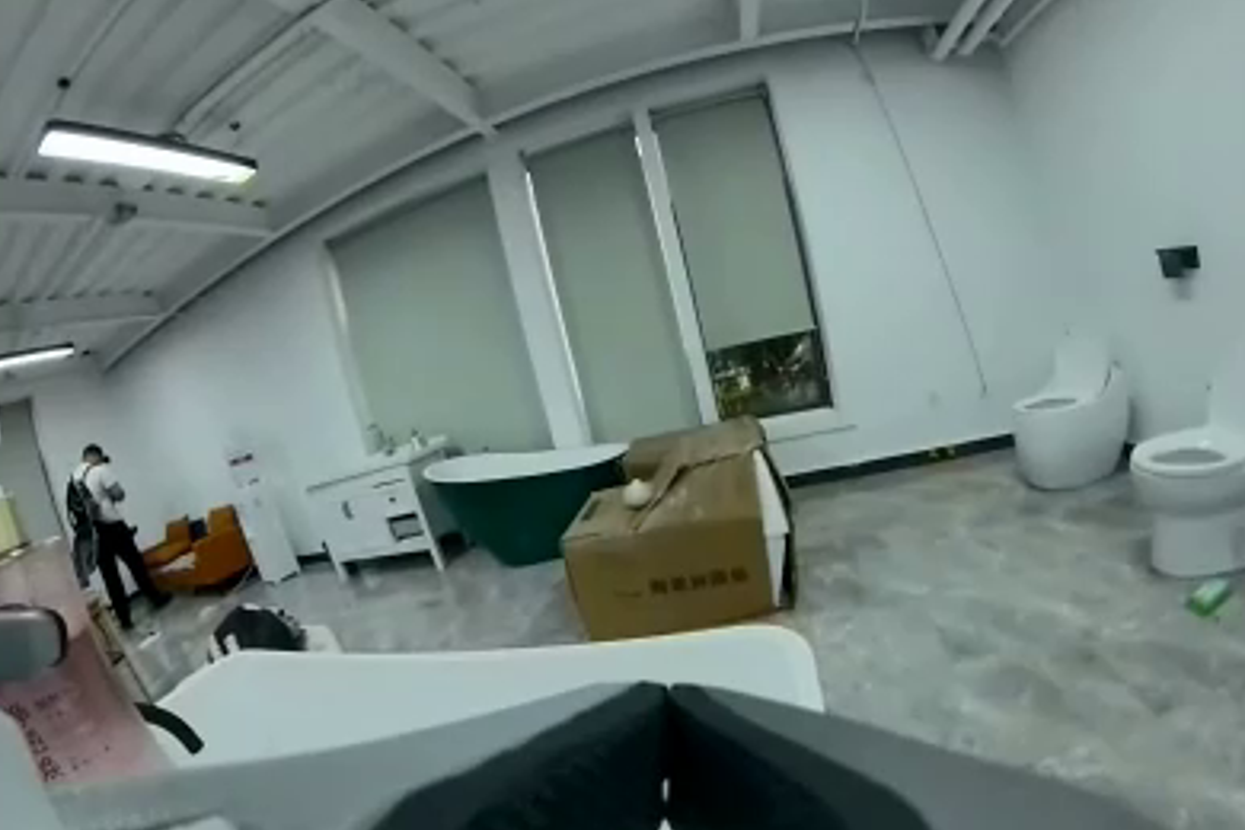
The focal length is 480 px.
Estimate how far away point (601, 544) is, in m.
1.695
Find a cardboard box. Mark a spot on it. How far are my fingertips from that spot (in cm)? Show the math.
Where the fingertips would meet: at (643, 671), depth ~ 10.7 cm
Cardboard box: at (675, 547), depth ~ 165.8 cm
Ahead = object depth - fingertip depth = 165.8 - 10.7 = 155.1 cm
Right of the fingertips ~ 1.4 cm
Down from the fingertips ~ 30.7 cm
Total distance = sqrt(ahead**2 + right**2 + down**2) = sqrt(155.1**2 + 1.4**2 + 30.7**2) = 158.1 cm
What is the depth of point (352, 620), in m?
2.465
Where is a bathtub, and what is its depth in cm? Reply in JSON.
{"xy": [525, 512], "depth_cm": 263.3}
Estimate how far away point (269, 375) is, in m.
3.355
